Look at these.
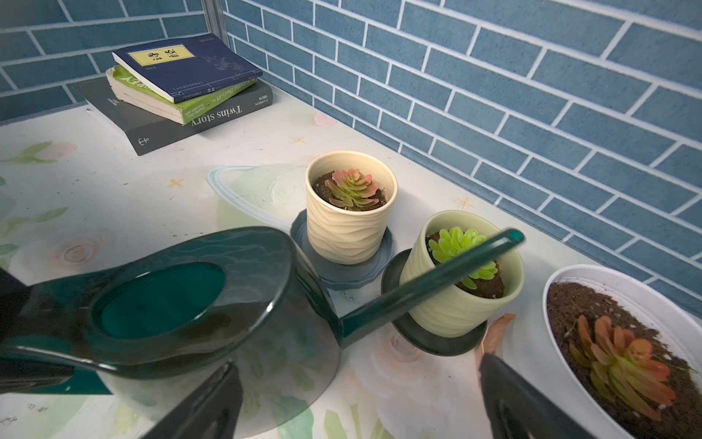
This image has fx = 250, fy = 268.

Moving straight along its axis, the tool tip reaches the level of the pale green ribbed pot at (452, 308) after 113 mm.
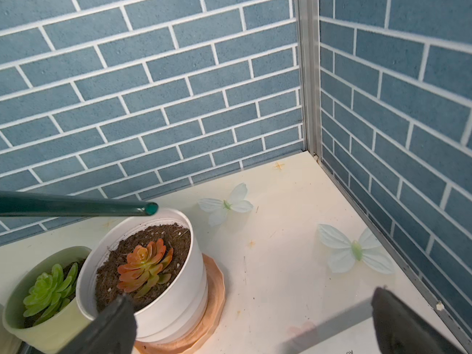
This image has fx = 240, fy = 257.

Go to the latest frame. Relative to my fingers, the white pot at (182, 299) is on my left.
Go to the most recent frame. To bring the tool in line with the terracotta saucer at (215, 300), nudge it left.
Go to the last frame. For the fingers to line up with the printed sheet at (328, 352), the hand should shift 79 mm right.
